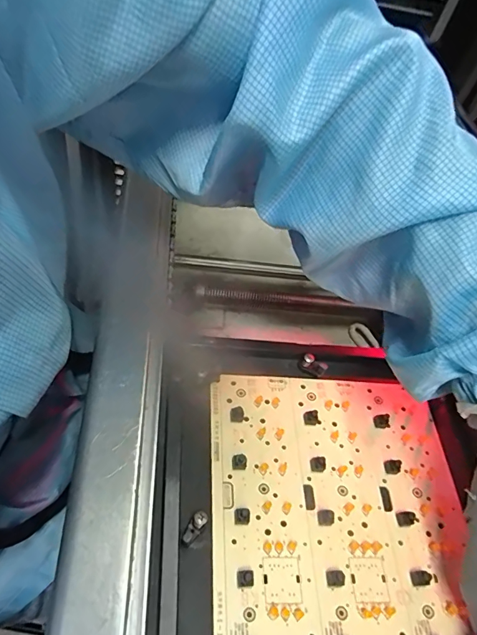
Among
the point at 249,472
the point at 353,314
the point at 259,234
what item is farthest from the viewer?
the point at 259,234

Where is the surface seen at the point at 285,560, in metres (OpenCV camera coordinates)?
(0.028, 0.145, 0.235)

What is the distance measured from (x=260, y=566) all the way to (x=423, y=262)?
0.626 feet

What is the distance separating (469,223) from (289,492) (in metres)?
0.182

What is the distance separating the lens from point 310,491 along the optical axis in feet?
0.875

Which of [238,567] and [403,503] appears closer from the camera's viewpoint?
[238,567]

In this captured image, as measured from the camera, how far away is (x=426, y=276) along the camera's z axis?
0.740 ft

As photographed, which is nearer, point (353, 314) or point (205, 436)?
point (205, 436)

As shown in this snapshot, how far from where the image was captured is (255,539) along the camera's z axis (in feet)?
0.787

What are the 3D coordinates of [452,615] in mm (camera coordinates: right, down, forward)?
(126, 175, 230)

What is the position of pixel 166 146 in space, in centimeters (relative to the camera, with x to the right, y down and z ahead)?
(-4.8, -10.9, 29.4)

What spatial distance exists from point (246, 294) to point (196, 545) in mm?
285

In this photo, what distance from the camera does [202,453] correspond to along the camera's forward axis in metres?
0.271

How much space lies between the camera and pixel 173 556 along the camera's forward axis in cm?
22.3

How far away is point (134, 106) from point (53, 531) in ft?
1.177

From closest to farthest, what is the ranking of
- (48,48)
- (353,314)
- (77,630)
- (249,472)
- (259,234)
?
(77,630)
(48,48)
(249,472)
(353,314)
(259,234)

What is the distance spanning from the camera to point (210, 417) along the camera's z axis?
289 mm

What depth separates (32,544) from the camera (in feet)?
1.156

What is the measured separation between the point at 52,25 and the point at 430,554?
1.161 feet

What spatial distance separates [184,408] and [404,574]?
173 mm

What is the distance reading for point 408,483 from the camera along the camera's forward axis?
28.2 centimetres

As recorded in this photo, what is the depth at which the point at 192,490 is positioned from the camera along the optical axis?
252 millimetres

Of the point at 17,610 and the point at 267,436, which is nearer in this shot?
the point at 267,436
